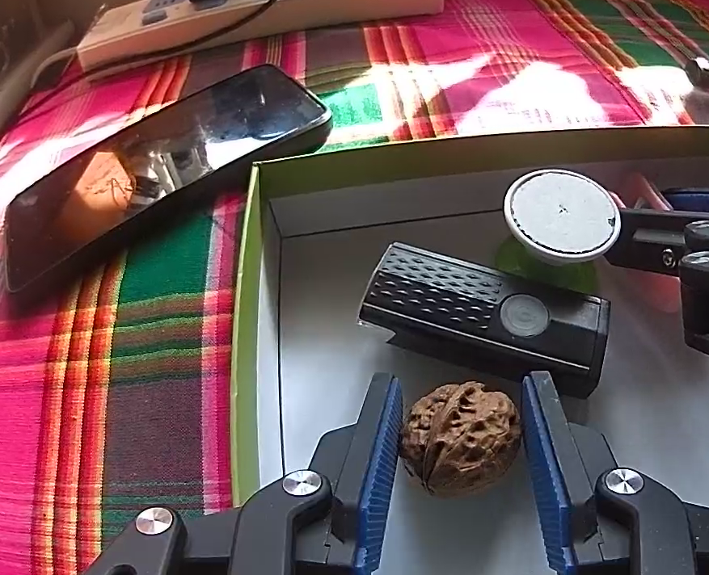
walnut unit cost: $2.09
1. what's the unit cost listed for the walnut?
The listed unit cost is $2.09.
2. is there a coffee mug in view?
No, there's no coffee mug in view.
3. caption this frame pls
A gripper with blue-padded jaws is positioned around a walnut in a shallow green-edged box on a colorful plaid cloth.
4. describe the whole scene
A shallow box with a white inside and green edges sits on a bright plaid cloth, holding a walnut, a black textured device with a round button, and a few other items. Two blue-padded gripper jaws are on either side of the walnut. A black phone lies on the cloth outside the box, with a white power strip behind it.
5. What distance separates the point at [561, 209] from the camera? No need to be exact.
Approx. 0.13 m.
